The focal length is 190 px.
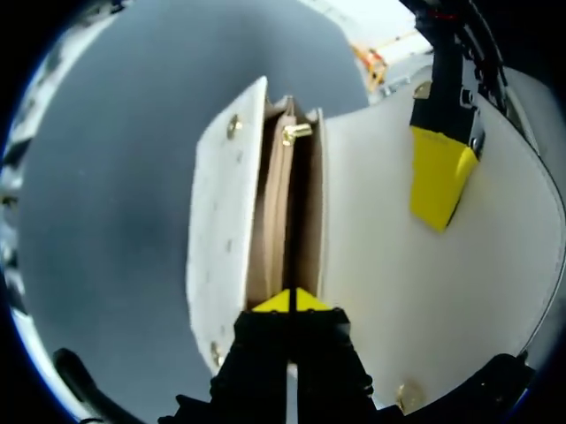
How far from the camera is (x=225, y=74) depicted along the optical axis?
19.6 centimetres

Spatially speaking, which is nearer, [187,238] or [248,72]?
[187,238]

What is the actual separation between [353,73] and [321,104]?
28.5cm

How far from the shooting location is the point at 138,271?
133 millimetres

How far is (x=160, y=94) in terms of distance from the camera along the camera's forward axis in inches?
5.69

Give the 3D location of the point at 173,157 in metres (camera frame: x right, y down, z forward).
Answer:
(-0.125, -0.066, 0.162)

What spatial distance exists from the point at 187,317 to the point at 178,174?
0.152 meters

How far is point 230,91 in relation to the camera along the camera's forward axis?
201mm

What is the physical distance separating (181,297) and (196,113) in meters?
0.207

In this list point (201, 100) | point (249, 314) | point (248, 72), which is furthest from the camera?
point (248, 72)

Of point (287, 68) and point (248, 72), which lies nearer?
point (248, 72)

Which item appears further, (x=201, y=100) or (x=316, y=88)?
(x=316, y=88)

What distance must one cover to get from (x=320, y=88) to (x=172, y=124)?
297mm

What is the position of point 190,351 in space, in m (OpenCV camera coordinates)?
(-0.116, 0.149, 0.152)

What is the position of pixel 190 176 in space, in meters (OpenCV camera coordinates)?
(-0.107, -0.046, 0.174)

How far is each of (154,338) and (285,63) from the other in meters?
0.463

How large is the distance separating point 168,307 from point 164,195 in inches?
4.54

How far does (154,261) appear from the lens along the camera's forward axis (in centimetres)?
14.6

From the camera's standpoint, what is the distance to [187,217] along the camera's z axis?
6.71 inches

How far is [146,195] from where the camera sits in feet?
0.473

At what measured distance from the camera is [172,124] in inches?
6.23

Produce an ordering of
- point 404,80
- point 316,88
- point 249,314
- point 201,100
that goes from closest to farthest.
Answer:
point 249,314
point 201,100
point 316,88
point 404,80

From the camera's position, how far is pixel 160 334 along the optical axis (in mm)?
135
